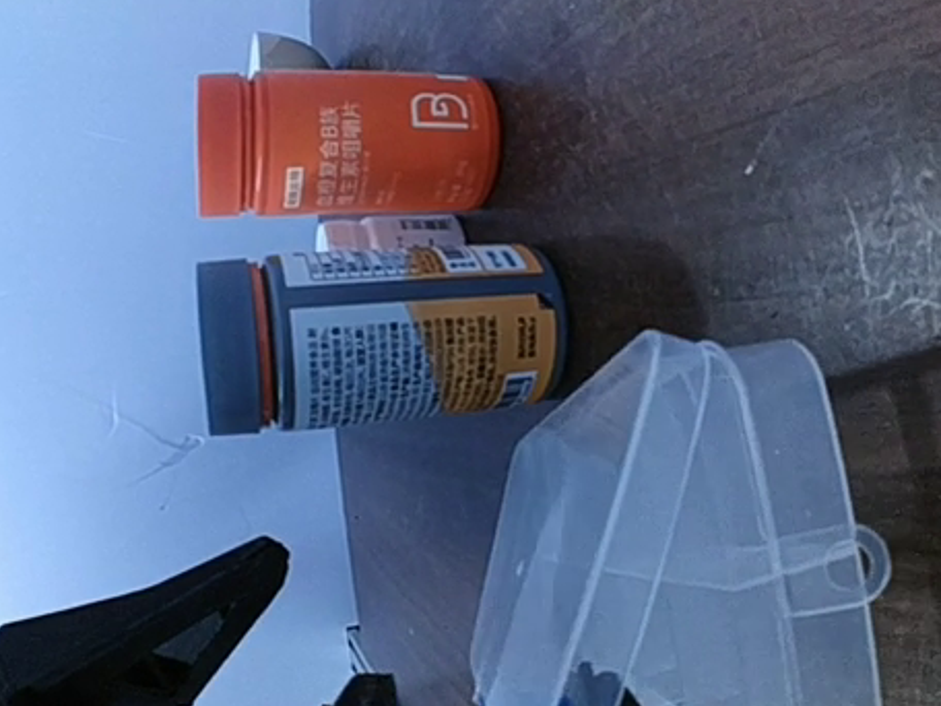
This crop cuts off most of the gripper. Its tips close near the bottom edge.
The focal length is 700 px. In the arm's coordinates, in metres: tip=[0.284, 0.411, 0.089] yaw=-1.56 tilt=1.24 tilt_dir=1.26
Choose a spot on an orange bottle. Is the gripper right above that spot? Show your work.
Orange bottle: pixel (289, 139)
Going straight down, the gripper lands at: (841, 589)
Gap right in the picture: about -0.149 m
Gap up in the picture: about 0.103 m
Picture right, in the arm's axes = (cos(yaw), sin(yaw)) = (cos(-1.56), sin(-1.56)) = (0.011, -1.000)
Picture up, in the arm's axes = (-sin(yaw), cos(yaw)) = (1.000, 0.011)
Move = gap right * picture right + gap up * picture up = -0.149 * (0.011, -1.000) + 0.103 * (1.000, 0.011) = (0.101, 0.150) m
Target = tip + move = (0.284, 0.411) + (0.101, 0.150) = (0.385, 0.561) m
Length of the move = sqrt(0.101^2 + 0.150^2) = 0.181 m
Lined up (within 0.02 m)? 0.181 >= 0.02, so no
